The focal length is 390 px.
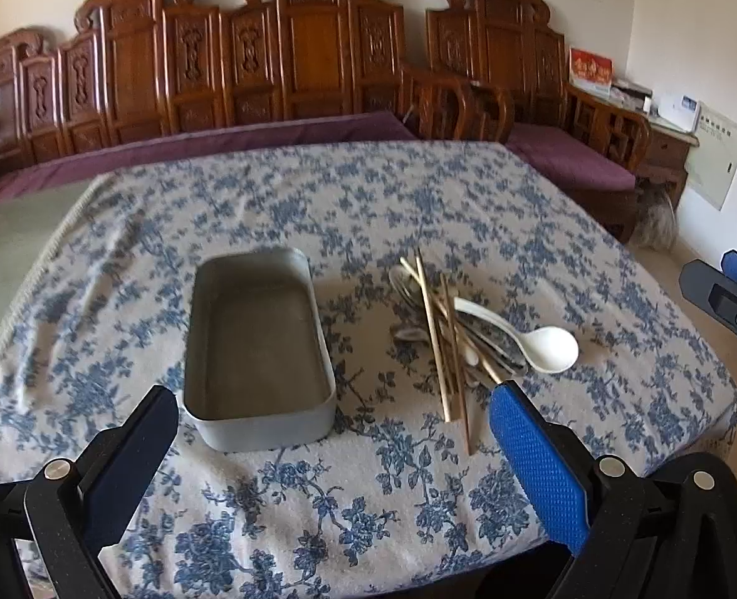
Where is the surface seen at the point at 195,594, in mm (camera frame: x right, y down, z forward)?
(-117, 217, 197)

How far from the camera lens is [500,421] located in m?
0.114

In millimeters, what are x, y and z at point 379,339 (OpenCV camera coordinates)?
(12, 42, 401)

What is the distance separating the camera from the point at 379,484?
0.930 feet

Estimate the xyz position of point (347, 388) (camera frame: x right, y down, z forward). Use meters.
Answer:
(-0.019, 0.083, 0.353)

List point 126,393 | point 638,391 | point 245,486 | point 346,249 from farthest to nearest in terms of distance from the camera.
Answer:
point 346,249
point 638,391
point 126,393
point 245,486

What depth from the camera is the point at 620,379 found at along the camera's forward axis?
36.5 centimetres

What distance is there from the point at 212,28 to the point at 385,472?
1490 millimetres

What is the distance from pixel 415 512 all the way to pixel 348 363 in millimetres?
161

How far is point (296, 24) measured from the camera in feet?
3.734

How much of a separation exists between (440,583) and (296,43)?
1.528 meters

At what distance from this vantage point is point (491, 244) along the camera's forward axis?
0.546m

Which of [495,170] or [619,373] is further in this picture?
[495,170]

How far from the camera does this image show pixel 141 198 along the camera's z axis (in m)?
0.609

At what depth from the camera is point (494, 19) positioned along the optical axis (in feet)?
4.085

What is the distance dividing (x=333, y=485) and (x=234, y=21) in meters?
1.487

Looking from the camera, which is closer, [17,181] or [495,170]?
[495,170]

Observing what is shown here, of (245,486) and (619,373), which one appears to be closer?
(245,486)

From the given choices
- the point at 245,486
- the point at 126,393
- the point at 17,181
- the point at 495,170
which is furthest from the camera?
the point at 17,181

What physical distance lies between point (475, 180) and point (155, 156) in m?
0.983

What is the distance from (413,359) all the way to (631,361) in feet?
0.903

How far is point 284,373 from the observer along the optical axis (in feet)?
1.178

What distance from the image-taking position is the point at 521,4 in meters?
1.217
